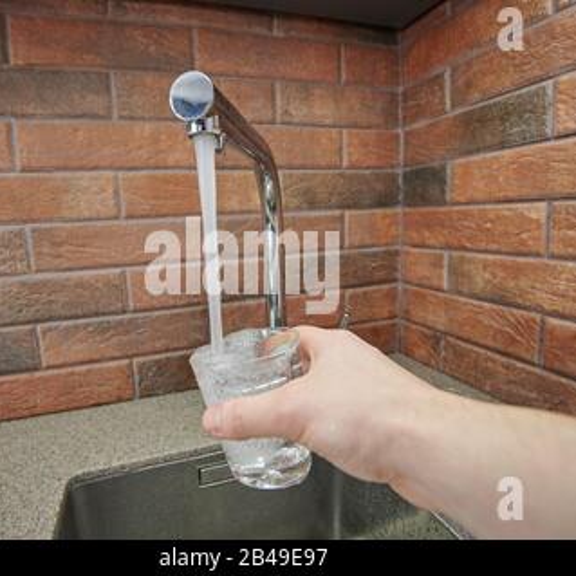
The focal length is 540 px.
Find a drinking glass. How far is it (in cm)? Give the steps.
Position in the image: (255, 378)
Endpoints: (241, 331), (273, 488)
Size in pixels = √((273 - 241)² + (488 - 331)²) = 160 px
Actual size ≈ 11.2 cm
Depth = focal length × actual size / size in pixels = 540 × 11.2 / 160 = 37.8 cm
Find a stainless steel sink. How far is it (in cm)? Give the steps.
Position in the image: (233, 506)
Endpoints: (64, 502), (454, 535)
Size in pixels = √((454 - 64)² + (535 - 502)²) = 391 px
Actual size ≈ 34.5 cm
Depth = focal length × actual size / size in pixels = 540 × 34.5 / 391 = 47.6 cm
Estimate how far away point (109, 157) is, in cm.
50.8
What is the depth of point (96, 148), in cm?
50.4
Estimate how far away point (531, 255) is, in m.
0.46
